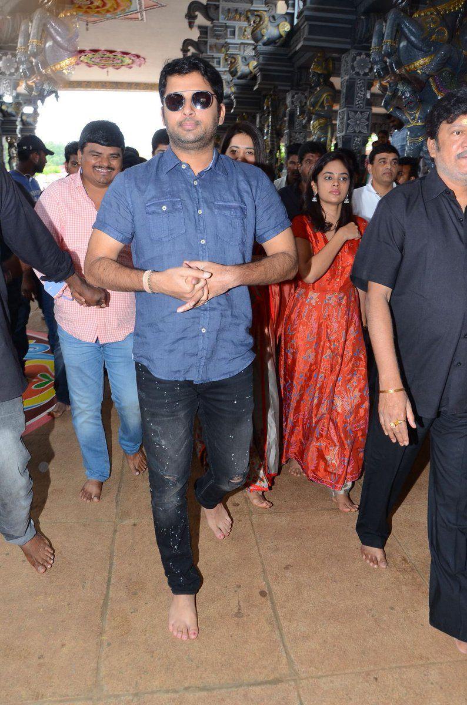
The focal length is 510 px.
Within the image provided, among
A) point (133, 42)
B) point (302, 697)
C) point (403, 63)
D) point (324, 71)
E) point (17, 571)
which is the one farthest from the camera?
point (133, 42)

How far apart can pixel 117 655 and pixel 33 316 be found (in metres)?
6.08

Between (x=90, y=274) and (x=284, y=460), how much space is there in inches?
72.3

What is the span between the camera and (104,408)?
413cm

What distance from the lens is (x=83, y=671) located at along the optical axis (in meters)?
1.79

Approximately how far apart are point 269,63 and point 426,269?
7.83 meters

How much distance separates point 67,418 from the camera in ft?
12.8

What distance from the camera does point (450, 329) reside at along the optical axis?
5.95 ft

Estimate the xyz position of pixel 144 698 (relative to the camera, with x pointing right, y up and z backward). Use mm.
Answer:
(-292, -1144, -1689)

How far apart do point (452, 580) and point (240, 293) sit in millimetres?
1347

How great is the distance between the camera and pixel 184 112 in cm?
164

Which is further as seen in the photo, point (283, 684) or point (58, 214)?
point (58, 214)

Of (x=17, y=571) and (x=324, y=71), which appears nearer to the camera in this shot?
(x=17, y=571)

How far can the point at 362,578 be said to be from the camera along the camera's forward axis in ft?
7.39

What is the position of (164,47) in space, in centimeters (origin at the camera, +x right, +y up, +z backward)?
(-207, 921, -1547)

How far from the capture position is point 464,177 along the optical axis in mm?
1757

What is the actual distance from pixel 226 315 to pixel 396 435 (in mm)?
763

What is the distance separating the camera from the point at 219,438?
6.47ft

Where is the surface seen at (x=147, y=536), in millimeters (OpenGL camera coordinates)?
(-426, -909, -2531)

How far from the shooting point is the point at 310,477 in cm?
291

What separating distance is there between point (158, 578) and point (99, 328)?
122cm

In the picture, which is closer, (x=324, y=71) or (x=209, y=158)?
(x=209, y=158)

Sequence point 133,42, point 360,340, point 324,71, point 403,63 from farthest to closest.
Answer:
point 133,42
point 324,71
point 403,63
point 360,340
